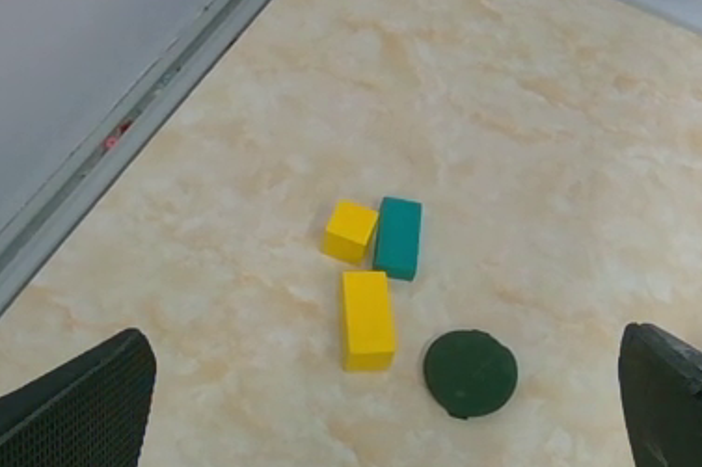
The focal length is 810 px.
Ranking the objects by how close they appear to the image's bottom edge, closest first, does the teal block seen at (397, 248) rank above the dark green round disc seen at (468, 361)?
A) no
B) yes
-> A)
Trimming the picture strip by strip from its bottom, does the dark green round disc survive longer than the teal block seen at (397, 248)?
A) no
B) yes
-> A)
